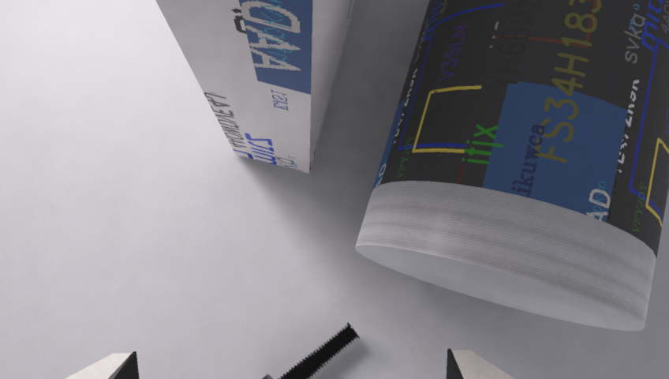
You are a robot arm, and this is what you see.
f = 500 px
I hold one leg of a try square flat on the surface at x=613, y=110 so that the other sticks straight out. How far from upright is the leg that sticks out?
Approximately 9 degrees.
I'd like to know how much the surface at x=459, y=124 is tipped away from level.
Approximately 41 degrees.
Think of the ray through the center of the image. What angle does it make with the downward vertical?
Approximately 12 degrees.
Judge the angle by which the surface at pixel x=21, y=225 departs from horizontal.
Approximately 0 degrees.
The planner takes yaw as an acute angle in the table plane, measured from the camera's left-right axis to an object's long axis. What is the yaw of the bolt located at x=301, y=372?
Approximately 38 degrees.
